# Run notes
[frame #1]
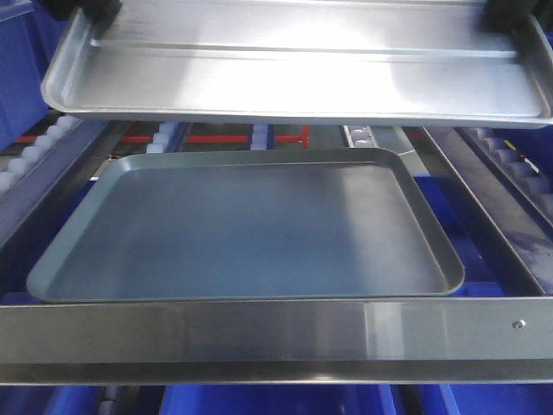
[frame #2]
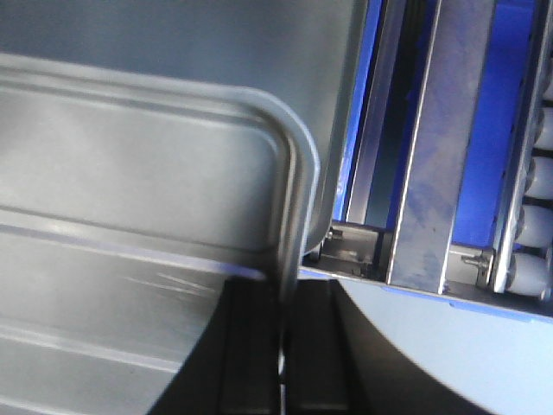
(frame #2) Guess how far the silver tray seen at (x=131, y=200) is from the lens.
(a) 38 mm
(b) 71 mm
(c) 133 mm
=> c
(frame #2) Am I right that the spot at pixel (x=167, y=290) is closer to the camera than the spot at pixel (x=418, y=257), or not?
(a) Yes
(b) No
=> a
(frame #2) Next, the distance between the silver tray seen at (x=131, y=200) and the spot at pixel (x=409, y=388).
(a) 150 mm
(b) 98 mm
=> b
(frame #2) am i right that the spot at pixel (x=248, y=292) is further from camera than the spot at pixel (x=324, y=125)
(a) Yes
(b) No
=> b
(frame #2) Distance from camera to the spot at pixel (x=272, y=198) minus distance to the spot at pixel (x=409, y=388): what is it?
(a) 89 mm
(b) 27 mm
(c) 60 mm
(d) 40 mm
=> c
